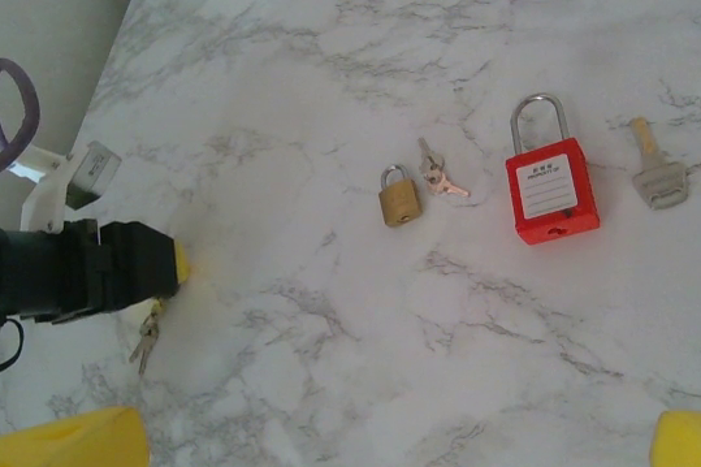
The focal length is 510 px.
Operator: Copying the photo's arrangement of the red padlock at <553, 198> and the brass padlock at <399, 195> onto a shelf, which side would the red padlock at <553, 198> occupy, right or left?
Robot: right
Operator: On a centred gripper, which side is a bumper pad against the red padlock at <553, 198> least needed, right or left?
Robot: left
